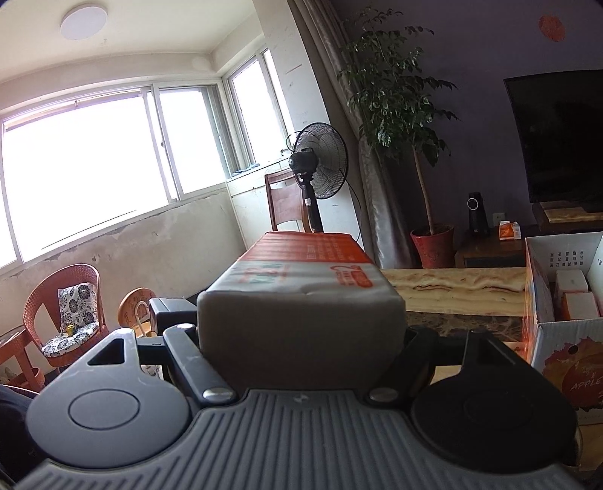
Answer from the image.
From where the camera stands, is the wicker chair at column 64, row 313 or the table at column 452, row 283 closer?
table
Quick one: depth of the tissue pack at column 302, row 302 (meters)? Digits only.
0.08
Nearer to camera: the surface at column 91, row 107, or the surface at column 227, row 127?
surface at column 91, row 107
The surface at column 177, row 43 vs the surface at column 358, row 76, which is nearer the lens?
surface at column 358, row 76
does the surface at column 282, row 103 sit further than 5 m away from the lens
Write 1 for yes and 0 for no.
0
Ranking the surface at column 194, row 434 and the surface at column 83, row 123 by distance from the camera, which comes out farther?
surface at column 83, row 123
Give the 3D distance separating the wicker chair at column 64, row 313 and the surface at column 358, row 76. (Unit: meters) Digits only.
2.08
